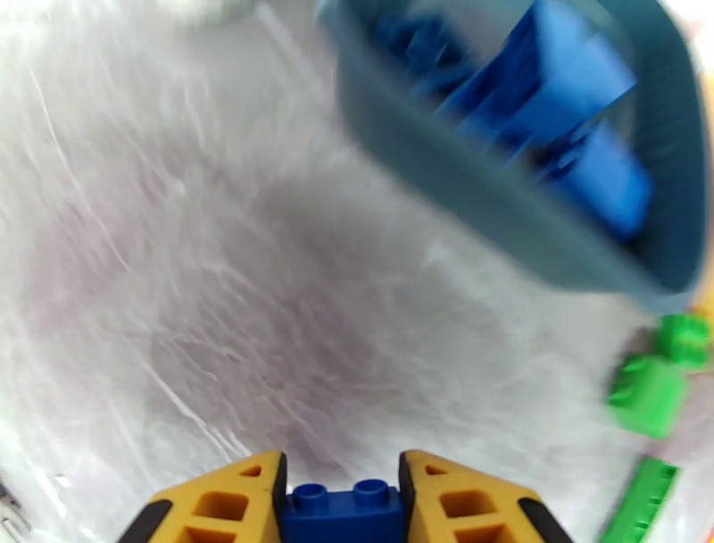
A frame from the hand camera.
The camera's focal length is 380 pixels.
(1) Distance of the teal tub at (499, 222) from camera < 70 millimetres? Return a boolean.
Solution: false
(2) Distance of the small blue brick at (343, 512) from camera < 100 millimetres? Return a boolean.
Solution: true
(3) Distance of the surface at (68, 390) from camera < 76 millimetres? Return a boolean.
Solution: false
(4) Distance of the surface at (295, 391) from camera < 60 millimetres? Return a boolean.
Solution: false
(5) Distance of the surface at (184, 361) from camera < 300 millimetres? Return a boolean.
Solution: true
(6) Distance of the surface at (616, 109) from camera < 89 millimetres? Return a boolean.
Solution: false
